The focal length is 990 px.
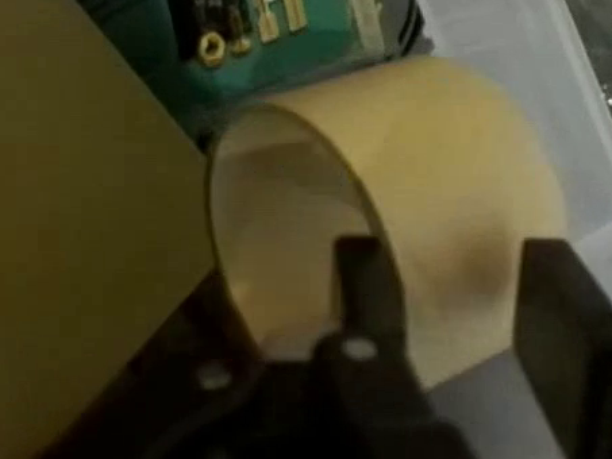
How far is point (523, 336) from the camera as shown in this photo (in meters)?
0.175

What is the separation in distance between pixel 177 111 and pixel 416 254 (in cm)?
14.7

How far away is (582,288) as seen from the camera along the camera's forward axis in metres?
0.150

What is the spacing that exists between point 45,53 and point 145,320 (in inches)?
2.88

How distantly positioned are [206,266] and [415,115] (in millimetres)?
111

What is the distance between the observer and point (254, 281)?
0.215 metres

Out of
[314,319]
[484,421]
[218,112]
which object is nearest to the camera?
[314,319]

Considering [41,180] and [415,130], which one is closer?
[415,130]

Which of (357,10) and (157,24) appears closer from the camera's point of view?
(357,10)

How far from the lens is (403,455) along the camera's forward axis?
0.098 meters

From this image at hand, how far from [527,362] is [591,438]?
0.111 ft

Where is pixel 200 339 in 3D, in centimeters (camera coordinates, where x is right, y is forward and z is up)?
(-2.9, 27.2, -3.0)

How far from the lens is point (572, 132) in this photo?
0.722 feet

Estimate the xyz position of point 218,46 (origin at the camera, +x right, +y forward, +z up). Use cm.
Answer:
(-2.5, 27.6, 5.2)

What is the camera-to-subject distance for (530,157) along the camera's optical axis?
0.177 m

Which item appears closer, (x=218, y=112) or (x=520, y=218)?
(x=520, y=218)

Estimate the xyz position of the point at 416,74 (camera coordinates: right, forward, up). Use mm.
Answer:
(20, 180, 28)

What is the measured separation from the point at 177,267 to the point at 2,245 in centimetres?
4.8

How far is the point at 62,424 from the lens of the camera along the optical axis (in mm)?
233

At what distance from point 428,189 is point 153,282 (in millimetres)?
112

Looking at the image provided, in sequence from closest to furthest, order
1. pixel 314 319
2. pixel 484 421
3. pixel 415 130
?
pixel 415 130 → pixel 314 319 → pixel 484 421

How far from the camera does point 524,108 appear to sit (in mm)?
212

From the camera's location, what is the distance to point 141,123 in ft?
0.868
